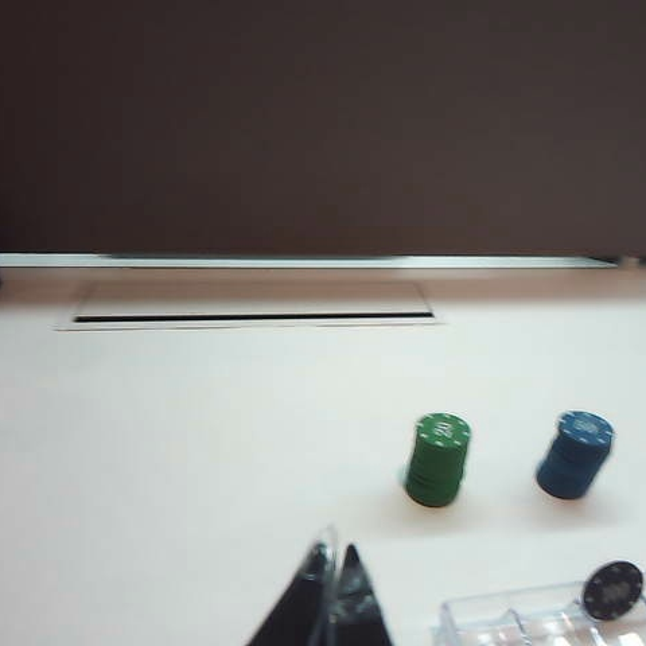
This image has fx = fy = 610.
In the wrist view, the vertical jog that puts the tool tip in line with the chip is 21.9cm down.
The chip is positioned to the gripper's right.
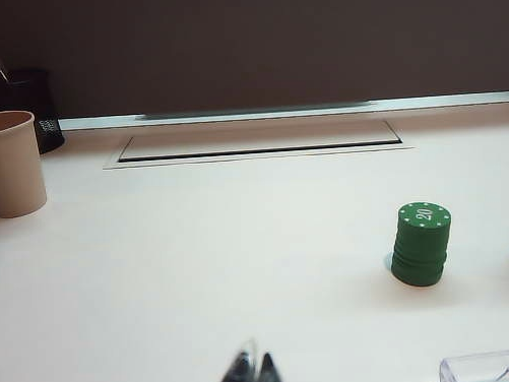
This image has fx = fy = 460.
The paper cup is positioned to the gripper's left.
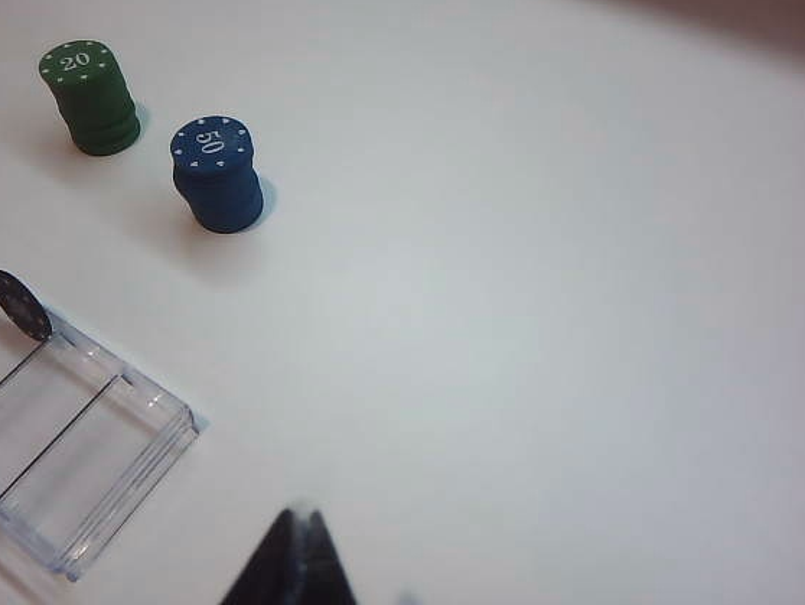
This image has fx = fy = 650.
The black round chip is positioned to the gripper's left.
